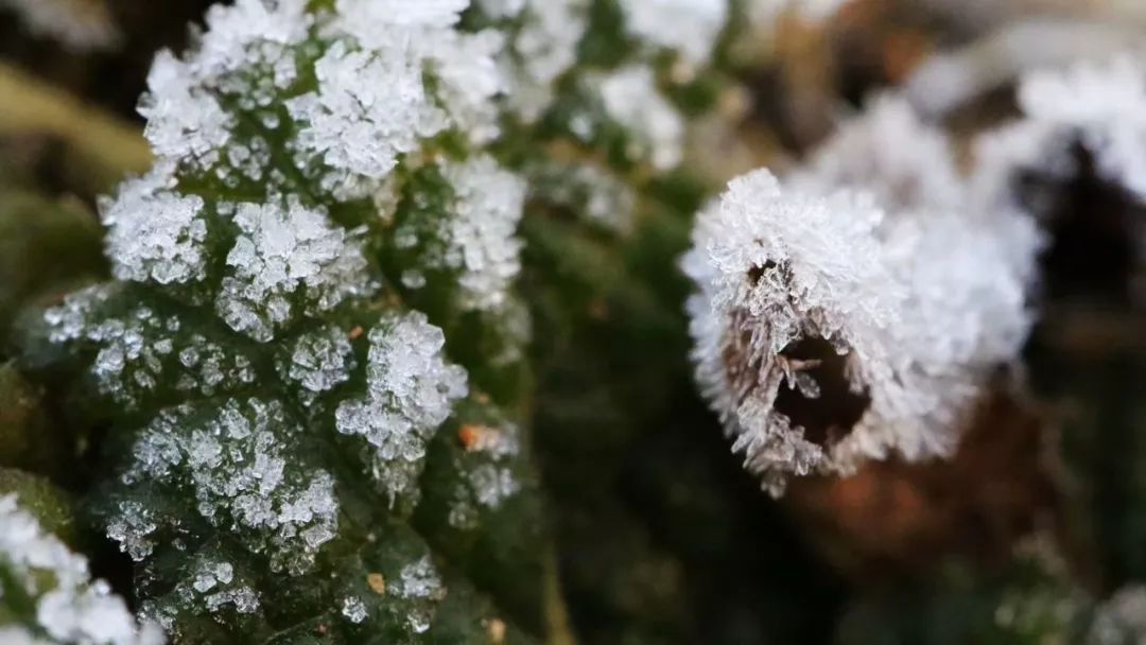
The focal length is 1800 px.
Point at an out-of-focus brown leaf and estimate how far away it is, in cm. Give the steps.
Position in the image: (935, 499)
Edges: (812, 538), (1045, 464)
Size in pixels = √((1045 − 812)² + (538 − 464)²) = 244 px
Physical size ≈ 1.1 cm
Distance = focal length × physical size / size in pixels = 1800 × 1.1 / 244 = 8.1 cm
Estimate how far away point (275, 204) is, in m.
0.064
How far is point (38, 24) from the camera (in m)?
0.083
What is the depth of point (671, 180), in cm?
8.1
